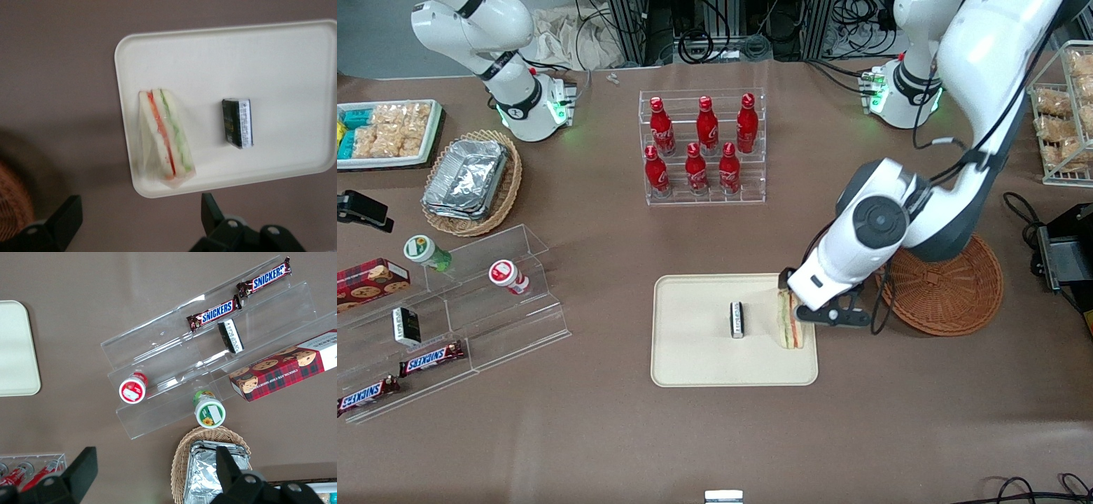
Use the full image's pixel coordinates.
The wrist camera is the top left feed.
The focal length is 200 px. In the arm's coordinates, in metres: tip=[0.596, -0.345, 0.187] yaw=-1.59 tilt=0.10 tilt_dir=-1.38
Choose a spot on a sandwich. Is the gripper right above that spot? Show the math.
Sandwich: pixel (165, 134)
Where the gripper would land: (151, 146)
Error right in the image ≈ 0.021 m
Error up in the image ≈ 0.025 m
Image right, in the arm's axes = (cos(yaw), sin(yaw)) = (cos(-1.59), sin(-1.59)) = (-0.019, -1.000)
Image up, in the arm's axes = (-sin(yaw), cos(yaw)) = (1.000, -0.019)
Move = error right * image right + error up * image up = 0.021 * (-0.019, -1.000) + 0.025 * (1.000, -0.019) = (0.025, -0.021) m
Goal = tip + move = (0.596, -0.345) + (0.025, -0.021) = (0.621, -0.366) m
Length of the move = sqrt(0.025^2 + (-0.021)^2) = 0.033 m
Lined up (within 0.02 m)? 0.033 >= 0.02, so no
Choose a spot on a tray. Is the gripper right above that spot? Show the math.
Tray: pixel (274, 62)
Where the gripper would land: (151, 146)
Error right in the image ≈ 0.215 m
Error up in the image ≈ 0.135 m
Image right, in the arm's axes = (cos(yaw), sin(yaw)) = (cos(-1.59), sin(-1.59)) = (-0.019, -1.000)
Image up, in the arm's axes = (-sin(yaw), cos(yaw)) = (1.000, -0.019)
Move = error right * image right + error up * image up = 0.215 * (-0.019, -1.000) + 0.135 * (1.000, -0.019) = (0.131, -0.218) m
Goal = tip + move = (0.596, -0.345) + (0.131, -0.218) = (0.727, -0.563) m
Length of the move = sqrt(0.131^2 + (-0.218)^2) = 0.254 m
Lined up (within 0.02 m)? 0.254 >= 0.02, so no
